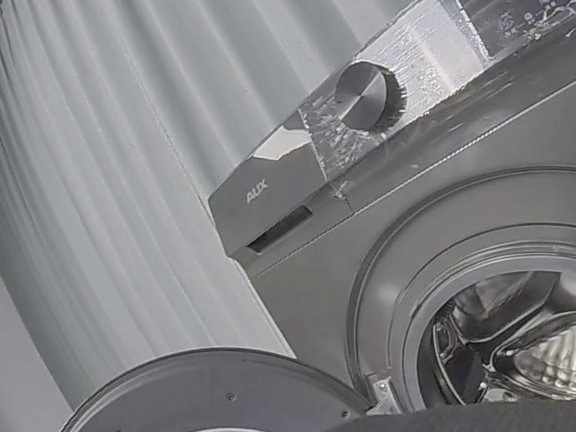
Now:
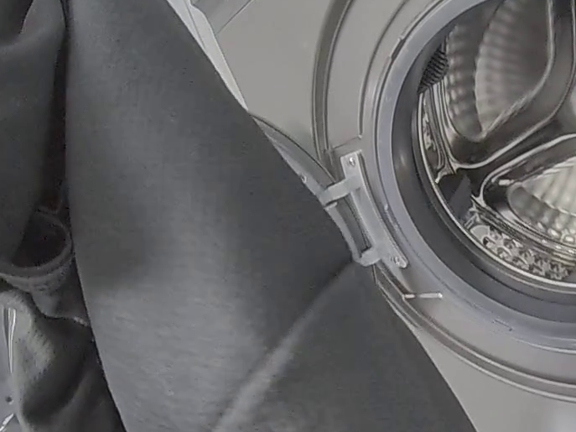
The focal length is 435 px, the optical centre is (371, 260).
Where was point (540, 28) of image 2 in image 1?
hidden
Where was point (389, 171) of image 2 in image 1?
[416, 391]
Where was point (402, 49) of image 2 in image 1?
[420, 310]
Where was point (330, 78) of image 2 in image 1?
[359, 324]
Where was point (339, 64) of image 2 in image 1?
[365, 314]
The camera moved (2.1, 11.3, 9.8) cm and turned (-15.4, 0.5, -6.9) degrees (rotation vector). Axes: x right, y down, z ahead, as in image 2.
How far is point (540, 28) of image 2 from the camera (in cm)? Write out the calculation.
Match in image 1: hidden, so can't triangulate
Depth by eye: about 50.8 cm
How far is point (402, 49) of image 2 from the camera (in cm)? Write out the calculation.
Match in image 1: (420, 310)
Lens distortion: too large to triangulate
Depth by eye: about 33.7 cm
